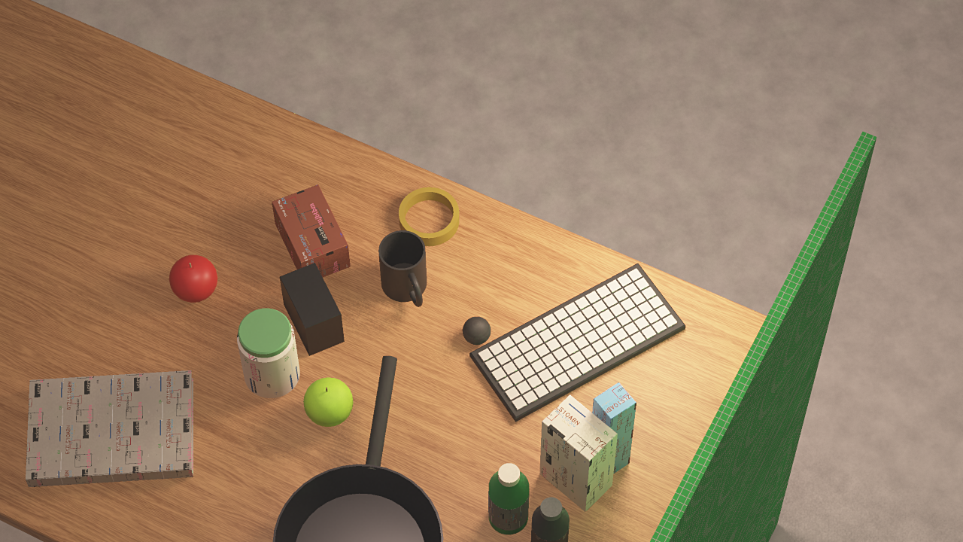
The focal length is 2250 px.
Q1. Along the viewing direction, how far away is pixel column 205, row 380, in meters?
A1. 3.35 m.

Q2. Is the bottle @ column 550, row 522 out past 2 m from the camera? Answer yes or no.
A2. Yes.

Q3. How far into the scene is the book @ column 110, row 428, counting from the camera, in meters?
A3. 3.28 m.

Q4. depth of pixel column 133, row 486
I need it in meters.
A4. 3.26 m.

Q5. Report the depth value at the box @ column 312, row 309. I need it in meters.
A5. 3.32 m.

Q6. How much distance separates the camera from pixel column 584, row 351, in meters?
A6. 3.35 m.

